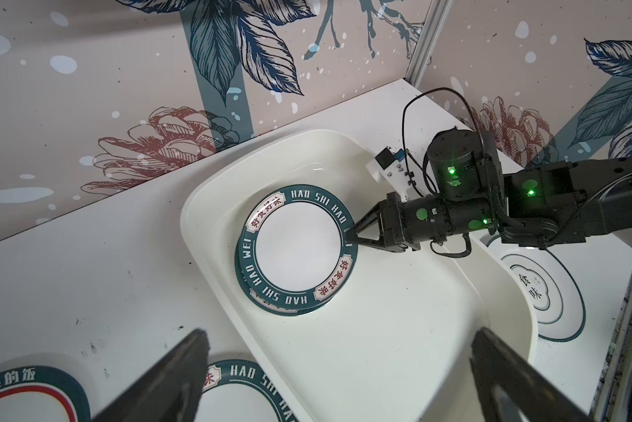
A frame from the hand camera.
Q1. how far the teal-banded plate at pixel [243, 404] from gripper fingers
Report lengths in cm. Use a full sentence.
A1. The separation between the fingertips and the teal-banded plate at pixel [243, 404] measures 32.4 centimeters.

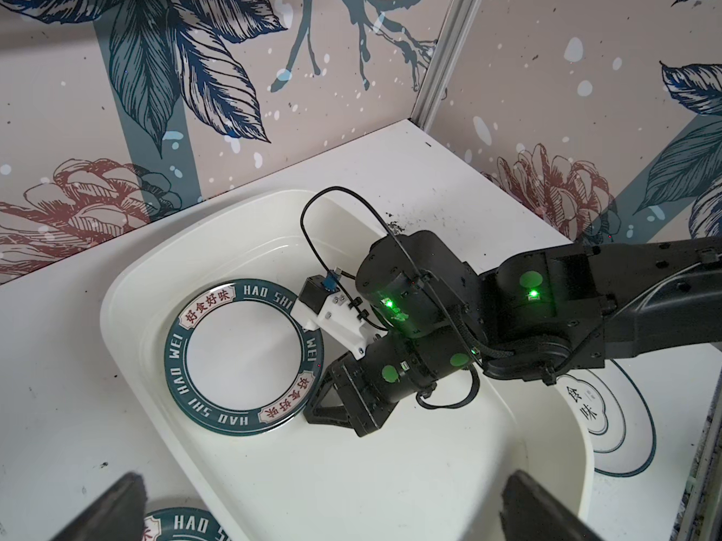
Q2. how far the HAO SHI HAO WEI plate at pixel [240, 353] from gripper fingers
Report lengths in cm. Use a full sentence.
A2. The separation between the fingertips and the HAO SHI HAO WEI plate at pixel [240, 353] measures 35.0 centimeters.

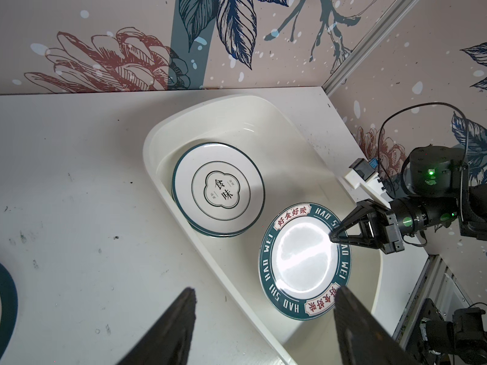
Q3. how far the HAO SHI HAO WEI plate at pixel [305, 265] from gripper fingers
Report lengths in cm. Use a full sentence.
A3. The separation between the fingertips and the HAO SHI HAO WEI plate at pixel [305, 265] measures 29.1 centimeters.

